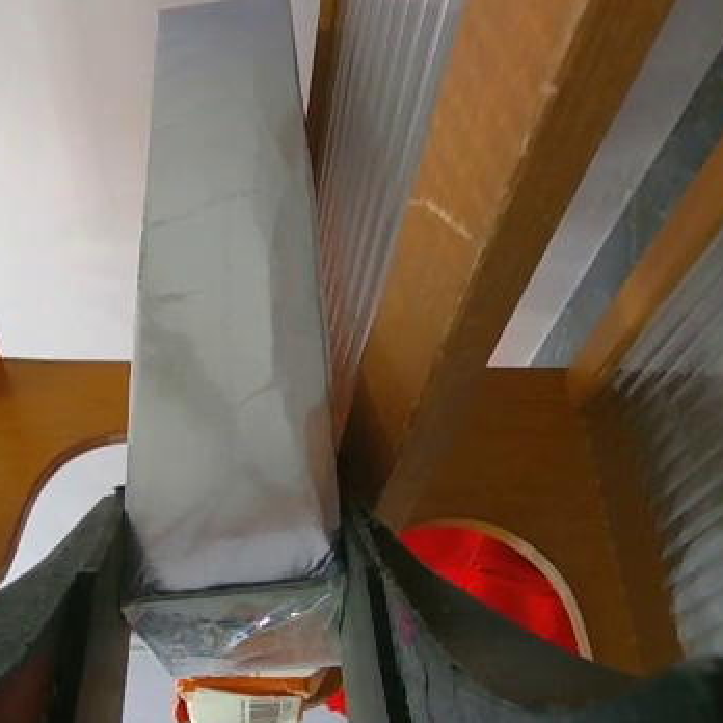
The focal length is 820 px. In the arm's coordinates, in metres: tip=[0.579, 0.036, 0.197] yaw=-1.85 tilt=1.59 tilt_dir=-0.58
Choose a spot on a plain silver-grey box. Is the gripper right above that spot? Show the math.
Plain silver-grey box: at (231, 354)
Going straight down, the gripper lands: right of the picture
Error right in the picture ≈ 0.025 m, after correcting for the viewing angle (in raw pixels, the point is left of the landing spot)
Error up in the picture ≈ 0.014 m
Picture right, in the arm's axes = (cos(yaw), sin(yaw)) = (cos(-1.85), sin(-1.85)) = (-0.276, -0.961)
Picture up, in the arm's axes = (-sin(yaw), cos(yaw)) = (0.961, -0.276)
Move = error right * picture right + error up * picture up = 0.025 * (-0.276, -0.961) + 0.014 * (0.961, -0.276) = (0.007, -0.028) m
Target = tip + move = (0.579, 0.036) + (0.007, -0.028) = (0.586, 0.008) m
Length of the move = sqrt(0.007^2 + (-0.028)^2) = 0.029 m
Lined up (within 0.02 m)? 0.029 >= 0.02, so no
